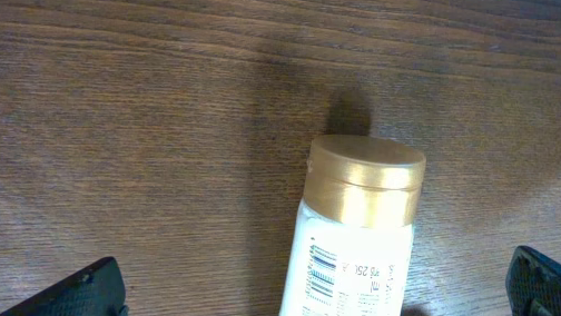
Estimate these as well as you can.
The Euclidean distance from the gripper fingertips to the jar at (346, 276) is 2.1 inches.
